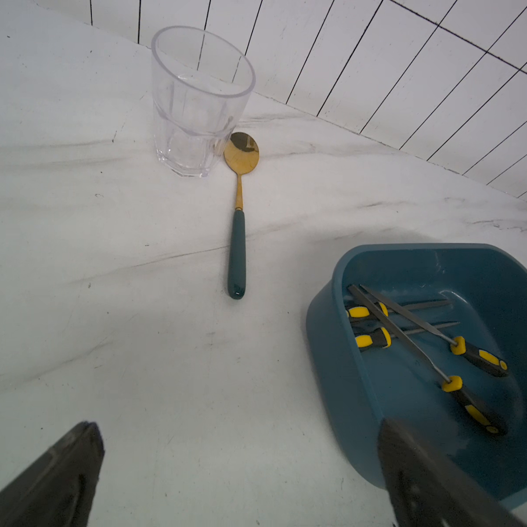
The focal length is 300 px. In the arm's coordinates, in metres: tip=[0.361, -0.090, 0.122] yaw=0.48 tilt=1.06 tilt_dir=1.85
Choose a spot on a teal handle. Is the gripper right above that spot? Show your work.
Teal handle: at (238, 227)
Spot straight below the gripper: (170, 446)
Error right in the image ≈ 0.043 m
Error up in the image ≈ 0.161 m
Image right, in the arm's axes = (cos(yaw), sin(yaw)) = (cos(0.48), sin(0.48)) = (0.887, 0.462)
Image up, in the arm's axes = (-sin(yaw), cos(yaw)) = (-0.462, 0.887)
Move = error right × image right + error up × image up = 0.043 × (0.887, 0.462) + 0.161 × (-0.462, 0.887) = (-0.036, 0.163) m
Goal = tip + move = (0.361, -0.090) + (-0.036, 0.163) = (0.325, 0.073) m
Length of the move = √((-0.036)² + 0.163²) = 0.167 m
Lined up (within 0.02 m)? 0.167 ≥ 0.02, so no
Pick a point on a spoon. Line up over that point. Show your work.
Spoon: at (241, 154)
Spot straight below the gripper: (170, 446)
Error right in the image ≈ 0.044 m
Error up in the image ≈ 0.245 m
Image right, in the arm's axes = (cos(yaw), sin(yaw)) = (cos(0.48), sin(0.48)) = (0.887, 0.462)
Image up, in the arm's axes = (-sin(yaw), cos(yaw)) = (-0.462, 0.887)
Move = error right × image right + error up × image up = 0.044 × (0.887, 0.462) + 0.245 × (-0.462, 0.887) = (-0.074, 0.238) m
Goal = tip + move = (0.361, -0.090) + (-0.074, 0.238) = (0.287, 0.148) m
Length of the move = √((-0.074)² + 0.238²) = 0.249 m
Lined up before the move (within 0.02 m)? 0.249 ≥ 0.02, so no
